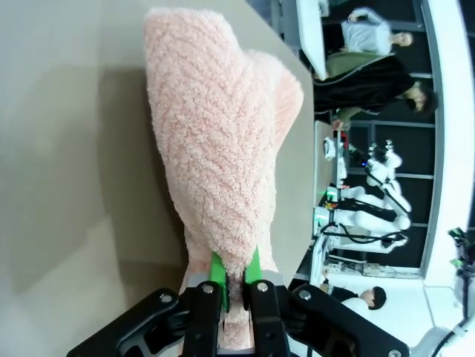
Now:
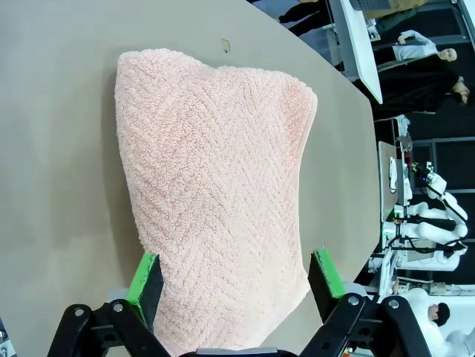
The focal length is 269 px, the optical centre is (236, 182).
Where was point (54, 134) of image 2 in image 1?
out of view
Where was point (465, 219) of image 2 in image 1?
[407, 210]
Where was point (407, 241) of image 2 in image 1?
[340, 227]
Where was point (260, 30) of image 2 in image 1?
out of view
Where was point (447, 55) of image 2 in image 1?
[400, 39]
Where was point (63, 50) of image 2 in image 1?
out of view
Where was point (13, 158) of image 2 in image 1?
out of view
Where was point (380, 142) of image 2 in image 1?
[317, 121]
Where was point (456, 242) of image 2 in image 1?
[397, 234]
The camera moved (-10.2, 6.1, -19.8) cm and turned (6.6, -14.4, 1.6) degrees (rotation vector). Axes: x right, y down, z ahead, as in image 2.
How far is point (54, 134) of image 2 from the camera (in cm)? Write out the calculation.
Same point in image 1: out of view, so can't triangulate
Estimated depth ≈ 15.3 cm
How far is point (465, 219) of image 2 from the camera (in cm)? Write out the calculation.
Same point in image 1: (407, 210)
Lens distortion: too large to triangulate
Estimated depth ≈ 148.2 cm
